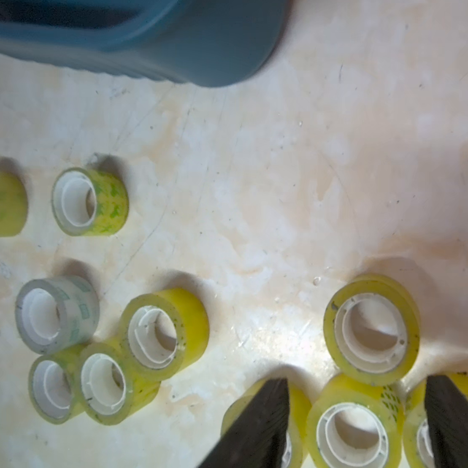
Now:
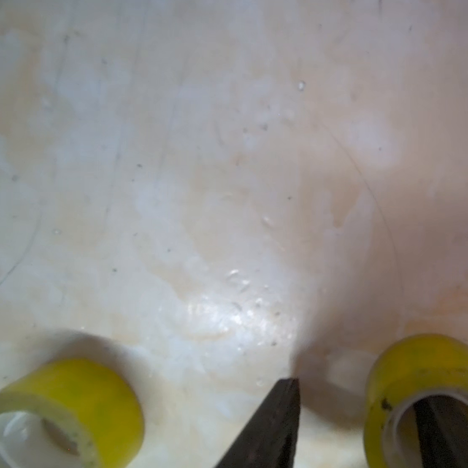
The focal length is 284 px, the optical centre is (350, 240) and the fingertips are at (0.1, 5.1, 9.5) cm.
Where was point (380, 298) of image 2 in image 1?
[346, 243]
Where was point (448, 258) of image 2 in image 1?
[385, 216]
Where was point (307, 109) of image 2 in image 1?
[303, 136]
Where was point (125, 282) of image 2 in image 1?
[205, 239]
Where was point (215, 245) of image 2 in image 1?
[254, 215]
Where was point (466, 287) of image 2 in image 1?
[398, 234]
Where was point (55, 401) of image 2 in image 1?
[167, 298]
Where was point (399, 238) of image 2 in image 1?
[355, 205]
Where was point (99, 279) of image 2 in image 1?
[192, 238]
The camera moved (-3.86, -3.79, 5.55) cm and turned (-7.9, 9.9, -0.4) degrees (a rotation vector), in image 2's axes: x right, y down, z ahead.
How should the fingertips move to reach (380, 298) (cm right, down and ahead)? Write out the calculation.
Match in image 1: (346, 243)
Lens distortion: small
With the camera's turn undone = (346, 243) rotated by (7.9, -9.9, 0.4) degrees = (296, 203)
Shift in y = 203 − 298 = -95 px
Pixels from centre = 203 − 240 = -37 px
Depth = (focal length × move down − pixels from centre × move ahead) ÷ shift = (284 × (-3.79) − (-37) × 5.55) ÷ (-95) = (-1076.36 − (-205.35)) ÷ (-95) = -871.01 ÷ (-95) = 9.2 cm
Right of the camera = (x − centre x) × depth ÷ focal length = (380 − 350) × 9.2 ÷ 284 = 1.0 cm
Down from the camera = (y − centre y) × depth ÷ focal length = (298 − 240) × 9.2 ÷ 284 = 1.9 cm
Offset = (right, down, depth) − fingertips = (1.0, 1.9, 9.2) − (0.1, 5.1, 9.5) = (0.9, -3.2, -0.3) cm
Between the fingers? no
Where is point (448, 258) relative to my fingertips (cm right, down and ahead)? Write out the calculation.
Match in image 1: (385, 216)
Lens distortion: small
With the camera's turn undone = (385, 216) rotated by (7.9, -9.9, 0.4) degrees = (336, 176)
Shift in x = 336 − 448 = -112 px
Pixels from centre = 336 − 350 = -14 px
Depth = (focal length × move right − pixels from centre × move ahead) ÷ shift = (284 × (-3.86) − (-14) × 5.55) ÷ (-112) = (-1096.24 − (-77.7)) ÷ (-112) = -1018.54 ÷ (-112) = 9.1 cm
Right of the camera = (x − centre x) × depth ÷ focal length = (448 − 350) × 9.1 ÷ 284 = 3.1 cm
Down from the camera = (y − centre y) × depth ÷ focal length = (258 − 240) × 9.1 ÷ 284 = 0.6 cm
Offset = (right, down, depth) − fingertips = (3.1, 0.6, 9.1) − (0.1, 5.1, 9.5) = (3.0, -4.5, -0.4) cm
Between the fingers? no
